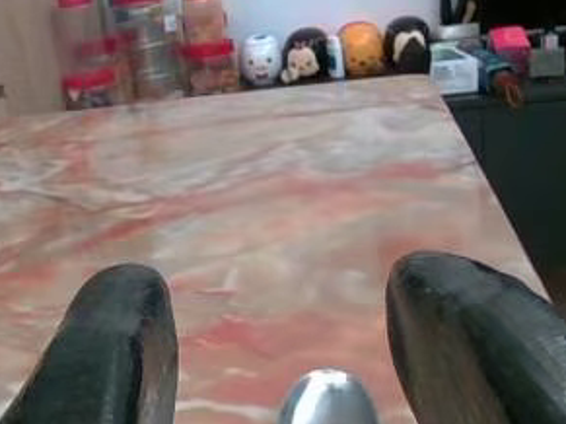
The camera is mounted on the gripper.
camera range to the point at (345,67) (centimetres) ... 169.7
depth at the point at (424,59) (centimetres) ... 145.5
Euclidean the point at (314,395)–the point at (240,275) (centimetres) ... 17.1
depth reading for the point at (314,395) (centimetres) ... 32.7
distance from camera to the point at (224,177) (centimetres) ... 67.8
nearer item, the point at (88,419) vs the point at (343,162) ... point at (88,419)
camera range to the point at (240,275) (centimetres) ... 48.9
